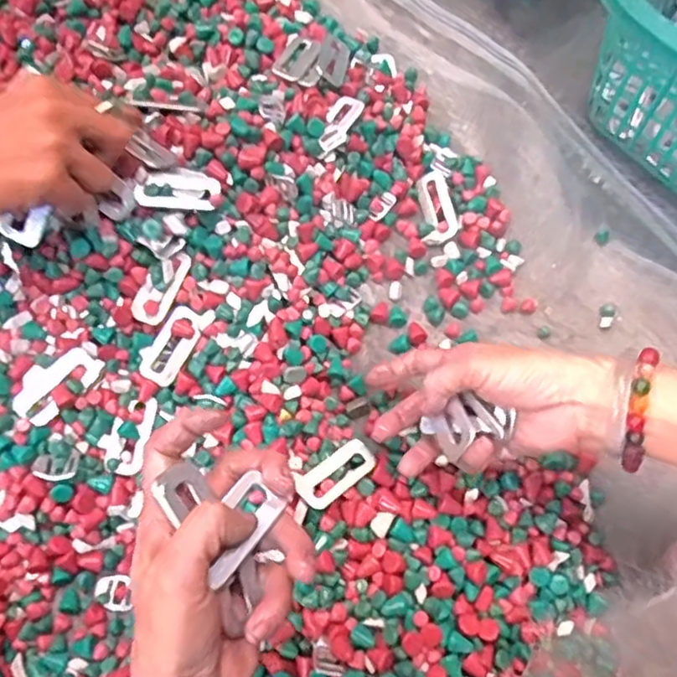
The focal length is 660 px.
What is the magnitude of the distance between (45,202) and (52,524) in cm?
21.7

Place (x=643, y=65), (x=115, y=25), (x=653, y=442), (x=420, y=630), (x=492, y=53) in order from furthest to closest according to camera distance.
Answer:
(x=492, y=53)
(x=115, y=25)
(x=643, y=65)
(x=420, y=630)
(x=653, y=442)

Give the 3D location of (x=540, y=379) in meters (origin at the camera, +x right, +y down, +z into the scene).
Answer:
(0.117, 0.024, 0.383)

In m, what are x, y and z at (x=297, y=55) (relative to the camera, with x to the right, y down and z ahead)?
(-0.035, -0.241, 0.562)

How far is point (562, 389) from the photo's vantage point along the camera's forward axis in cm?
38.0

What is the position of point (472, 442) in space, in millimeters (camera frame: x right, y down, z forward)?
(81, 63, 398)

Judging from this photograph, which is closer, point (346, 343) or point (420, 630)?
point (420, 630)

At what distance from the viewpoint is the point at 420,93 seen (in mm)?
582

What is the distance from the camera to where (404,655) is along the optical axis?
0.425 metres

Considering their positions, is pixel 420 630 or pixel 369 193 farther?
pixel 369 193

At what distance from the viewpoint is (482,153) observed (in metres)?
0.568

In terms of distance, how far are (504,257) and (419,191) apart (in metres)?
0.090

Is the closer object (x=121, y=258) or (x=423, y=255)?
(x=121, y=258)

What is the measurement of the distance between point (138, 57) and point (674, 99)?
0.416 meters

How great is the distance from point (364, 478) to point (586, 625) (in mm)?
185

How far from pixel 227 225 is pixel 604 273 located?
1.010 ft

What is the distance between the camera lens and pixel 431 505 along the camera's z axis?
1.527ft

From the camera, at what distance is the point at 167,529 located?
0.302 meters

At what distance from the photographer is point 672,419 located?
0.355 m

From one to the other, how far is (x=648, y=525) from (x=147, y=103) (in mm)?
478

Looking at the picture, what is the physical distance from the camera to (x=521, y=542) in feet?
1.551

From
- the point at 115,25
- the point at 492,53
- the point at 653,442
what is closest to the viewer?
the point at 653,442

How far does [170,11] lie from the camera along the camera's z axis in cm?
55.2
